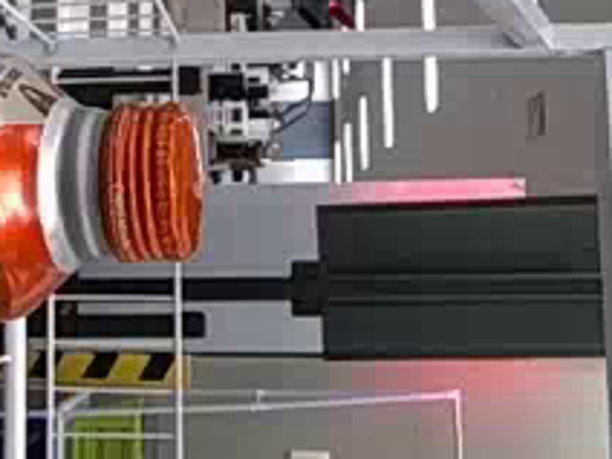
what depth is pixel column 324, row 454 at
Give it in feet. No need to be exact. 7 ft
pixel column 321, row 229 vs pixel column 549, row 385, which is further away Pixel column 549, row 385
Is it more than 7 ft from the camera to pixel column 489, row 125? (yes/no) Yes
